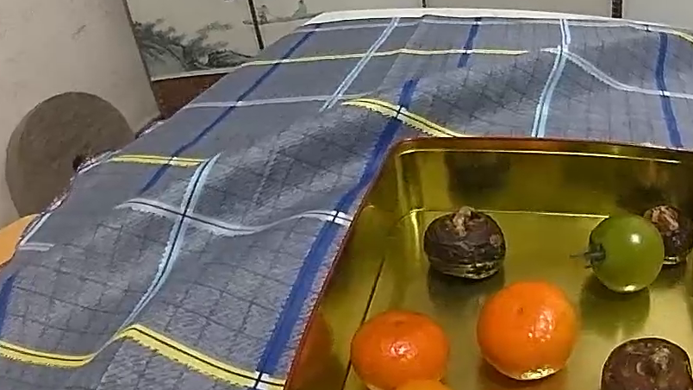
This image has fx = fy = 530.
Operator: If a scanner swept across the photo starting from its right edge, which would it reach first, the dark fruit seen at <465, 245> or the green fruit seen at <622, 245>?
Robot: the green fruit
Operator: To push the dark fruit seen at <465, 245> away from the green fruit seen at <622, 245>, should I put my hand on the left or right side of the dark fruit seen at <465, 245>, as seen from the camera?
Robot: right
